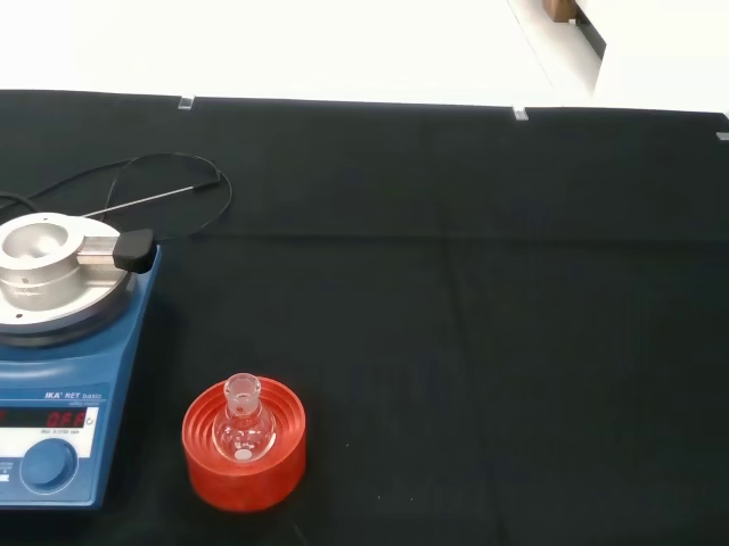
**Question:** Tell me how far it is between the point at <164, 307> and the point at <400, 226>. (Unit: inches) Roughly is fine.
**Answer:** about 11 in

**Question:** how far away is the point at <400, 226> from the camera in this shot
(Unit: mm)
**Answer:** about 827 mm

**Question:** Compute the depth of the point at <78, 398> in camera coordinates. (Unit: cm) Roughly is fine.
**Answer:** about 55 cm

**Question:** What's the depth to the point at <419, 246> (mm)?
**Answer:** about 801 mm

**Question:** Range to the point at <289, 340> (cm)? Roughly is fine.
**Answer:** about 68 cm

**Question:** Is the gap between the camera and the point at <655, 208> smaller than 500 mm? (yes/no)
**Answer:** no

